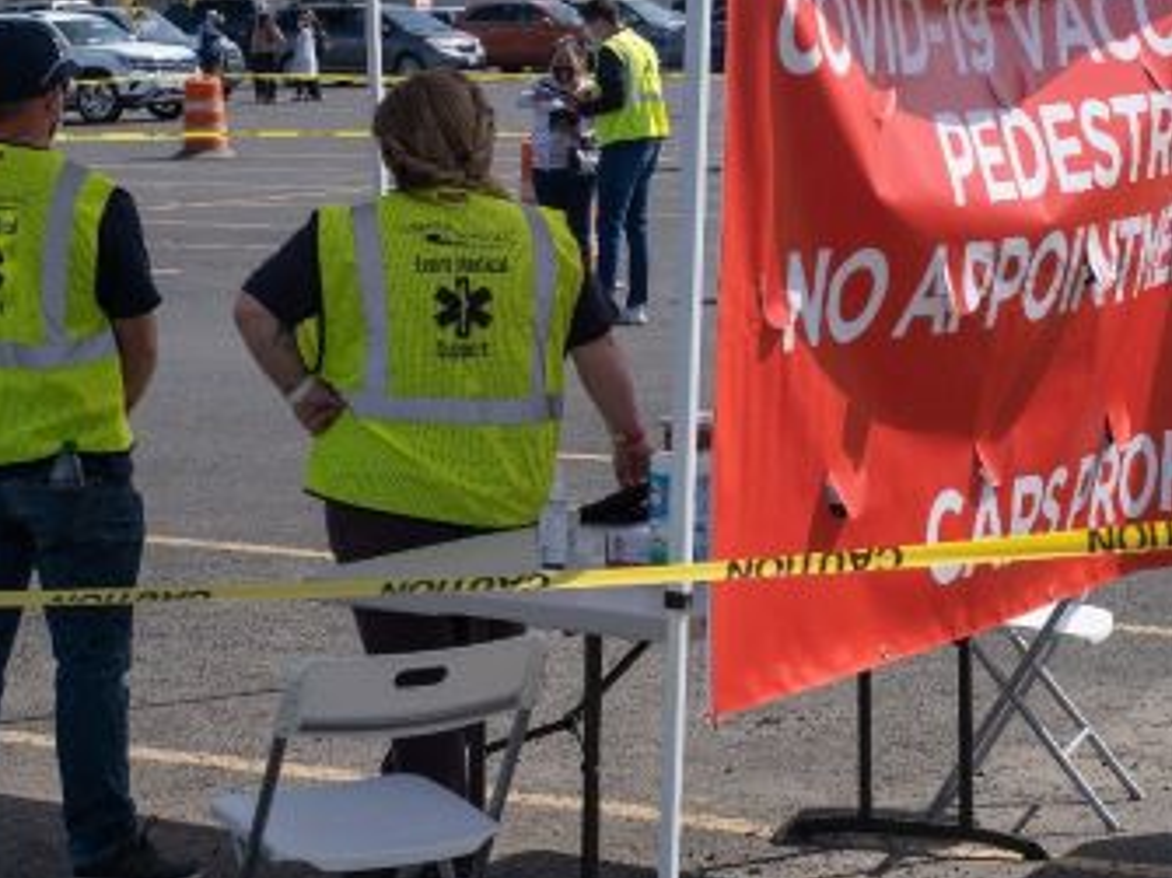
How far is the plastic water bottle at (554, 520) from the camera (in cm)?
676.2
